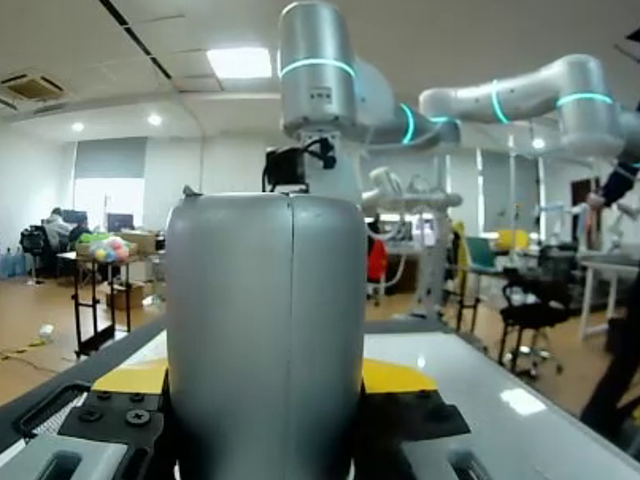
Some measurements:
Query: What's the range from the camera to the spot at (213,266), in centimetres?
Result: Maybe 7.0 centimetres.
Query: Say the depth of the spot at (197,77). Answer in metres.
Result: Maybe 3.230 metres.
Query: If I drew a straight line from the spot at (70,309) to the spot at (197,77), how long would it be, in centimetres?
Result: Roughly 292.9 centimetres in a straight line.
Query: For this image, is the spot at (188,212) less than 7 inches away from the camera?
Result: Yes.
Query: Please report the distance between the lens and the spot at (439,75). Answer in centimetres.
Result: Estimated at 316.2 centimetres.
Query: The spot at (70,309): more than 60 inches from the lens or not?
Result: Yes.
